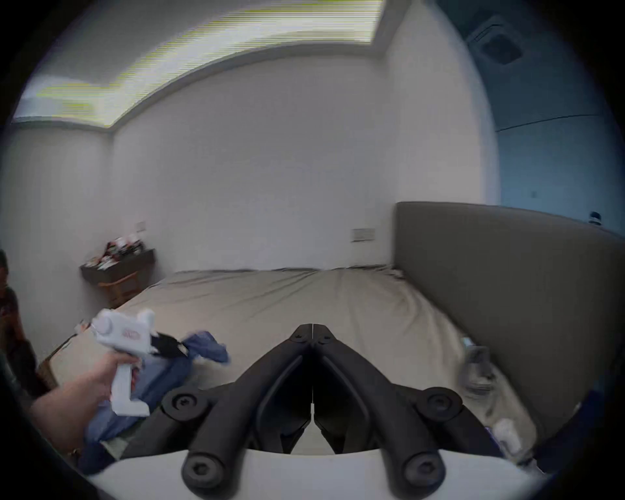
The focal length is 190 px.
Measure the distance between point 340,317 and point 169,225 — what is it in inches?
66.58

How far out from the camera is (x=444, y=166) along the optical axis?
714 mm

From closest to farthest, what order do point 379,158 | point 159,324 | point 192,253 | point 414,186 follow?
point 159,324 → point 414,186 → point 379,158 → point 192,253

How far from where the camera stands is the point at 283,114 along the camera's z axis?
1167 millimetres

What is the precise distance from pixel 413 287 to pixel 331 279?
53.5 cm

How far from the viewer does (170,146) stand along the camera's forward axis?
4.011ft

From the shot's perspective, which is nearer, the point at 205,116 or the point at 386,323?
the point at 386,323

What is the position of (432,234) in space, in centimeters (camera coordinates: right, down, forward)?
(61.0, -7.9, 80.9)

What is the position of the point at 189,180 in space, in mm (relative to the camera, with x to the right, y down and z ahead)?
(-1067, -610, 1306)

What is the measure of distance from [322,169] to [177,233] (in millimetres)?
1400

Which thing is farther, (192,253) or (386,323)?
(192,253)

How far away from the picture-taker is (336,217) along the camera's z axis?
53.61 inches

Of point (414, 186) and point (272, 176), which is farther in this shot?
point (272, 176)

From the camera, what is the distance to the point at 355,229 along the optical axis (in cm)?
138.0

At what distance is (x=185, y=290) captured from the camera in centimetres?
109.9

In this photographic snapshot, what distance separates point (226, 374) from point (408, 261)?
115.0 cm

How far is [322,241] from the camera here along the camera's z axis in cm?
141.0

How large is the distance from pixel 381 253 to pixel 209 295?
1297 millimetres

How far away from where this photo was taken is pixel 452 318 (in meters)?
0.623

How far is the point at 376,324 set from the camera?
72.0 cm

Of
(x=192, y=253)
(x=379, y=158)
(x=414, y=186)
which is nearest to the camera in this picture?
(x=414, y=186)

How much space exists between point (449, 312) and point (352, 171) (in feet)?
3.628

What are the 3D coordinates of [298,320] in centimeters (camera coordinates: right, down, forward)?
(-6.0, 31.6, 80.1)
